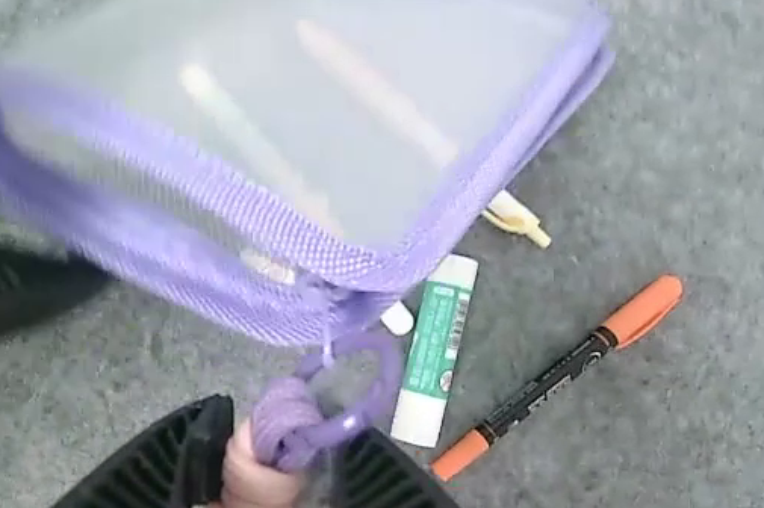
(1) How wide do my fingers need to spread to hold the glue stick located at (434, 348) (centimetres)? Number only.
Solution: 2.1
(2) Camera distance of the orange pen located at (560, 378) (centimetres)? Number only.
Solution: 30.4
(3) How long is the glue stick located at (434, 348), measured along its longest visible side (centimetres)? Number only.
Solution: 8.5
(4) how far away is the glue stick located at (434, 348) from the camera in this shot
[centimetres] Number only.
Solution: 29.6
